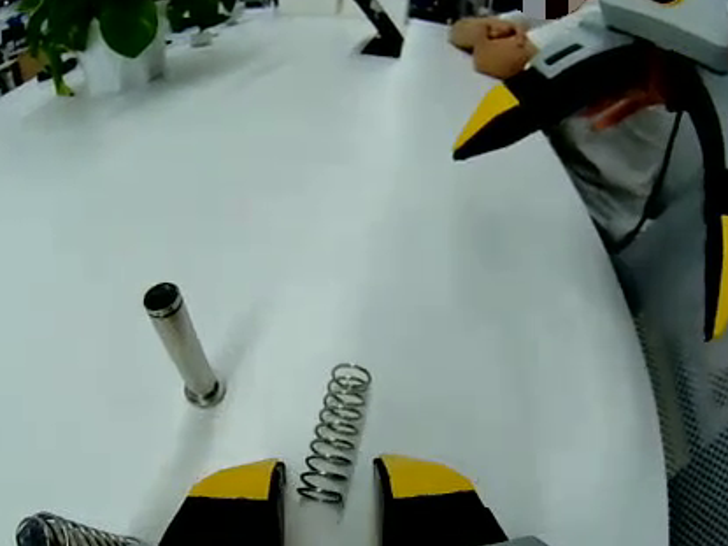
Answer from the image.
Prompt: I need the loose spring at the bare pin. Do I move it left or right in the picture?
Response: left

Prompt: Is the loose spring narrow enough to go between the gripper's fingers at their full opening of 0.03 metres? Reply YES or NO.
Response: YES.

Prompt: To drag the bare pin across to the loose spring, does it go up or down in the image?
Response: down

